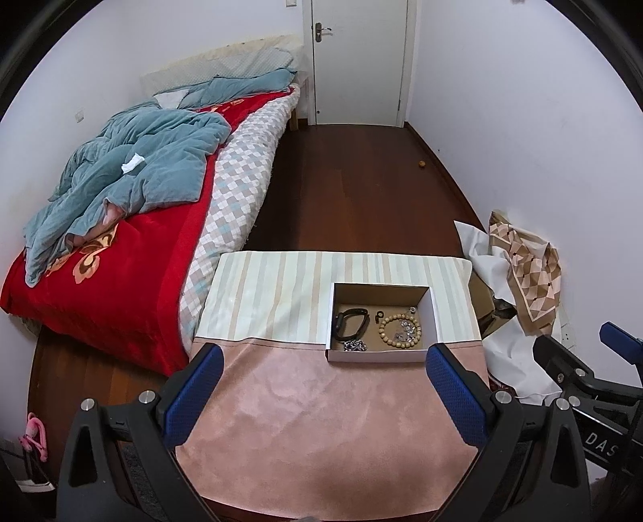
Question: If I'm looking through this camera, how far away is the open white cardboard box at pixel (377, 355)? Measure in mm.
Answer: 368 mm.

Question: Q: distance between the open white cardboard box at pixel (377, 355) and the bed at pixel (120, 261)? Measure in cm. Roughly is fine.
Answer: 63 cm.

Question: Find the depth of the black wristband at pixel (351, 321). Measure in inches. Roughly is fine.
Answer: 18 in.

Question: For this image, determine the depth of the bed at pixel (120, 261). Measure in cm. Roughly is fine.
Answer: 47 cm.

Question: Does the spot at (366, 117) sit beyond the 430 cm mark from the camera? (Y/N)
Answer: N.

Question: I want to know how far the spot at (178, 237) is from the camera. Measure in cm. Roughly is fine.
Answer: 51 cm.

